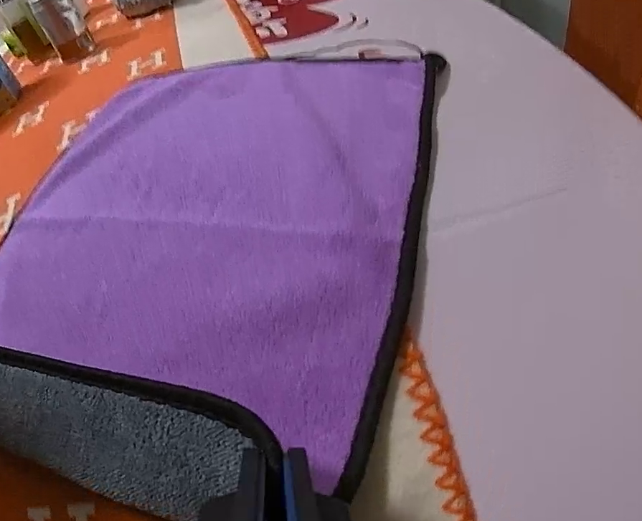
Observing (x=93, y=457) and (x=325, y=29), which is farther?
(x=325, y=29)

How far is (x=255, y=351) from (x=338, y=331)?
3.8 centimetres

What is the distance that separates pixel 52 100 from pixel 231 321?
404 mm

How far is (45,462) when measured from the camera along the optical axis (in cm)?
14.1

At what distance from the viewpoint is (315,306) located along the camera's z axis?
198 mm

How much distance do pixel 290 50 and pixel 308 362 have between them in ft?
0.970

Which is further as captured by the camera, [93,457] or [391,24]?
[391,24]

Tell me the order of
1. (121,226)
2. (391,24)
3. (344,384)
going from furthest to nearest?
(391,24), (121,226), (344,384)

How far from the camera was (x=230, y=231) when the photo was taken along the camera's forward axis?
0.233m

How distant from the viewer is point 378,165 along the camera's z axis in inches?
9.78

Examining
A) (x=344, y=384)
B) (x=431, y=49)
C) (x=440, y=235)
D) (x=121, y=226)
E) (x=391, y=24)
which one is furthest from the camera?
(x=391, y=24)

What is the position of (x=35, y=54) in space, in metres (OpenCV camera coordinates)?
(-0.409, -0.339, 0.512)

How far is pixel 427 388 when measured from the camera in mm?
173

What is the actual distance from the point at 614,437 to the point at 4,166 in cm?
51.6

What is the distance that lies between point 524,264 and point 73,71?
1.749 feet

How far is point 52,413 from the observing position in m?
0.142

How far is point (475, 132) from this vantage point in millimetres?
265

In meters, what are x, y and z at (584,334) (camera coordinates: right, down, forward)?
(0.124, 0.028, 0.178)

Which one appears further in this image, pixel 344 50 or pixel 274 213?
pixel 344 50

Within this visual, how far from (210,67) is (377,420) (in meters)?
0.321

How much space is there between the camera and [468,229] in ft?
0.719

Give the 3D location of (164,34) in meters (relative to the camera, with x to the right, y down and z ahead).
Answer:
(-0.172, -0.277, 0.451)

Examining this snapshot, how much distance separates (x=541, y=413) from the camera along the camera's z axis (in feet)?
0.524
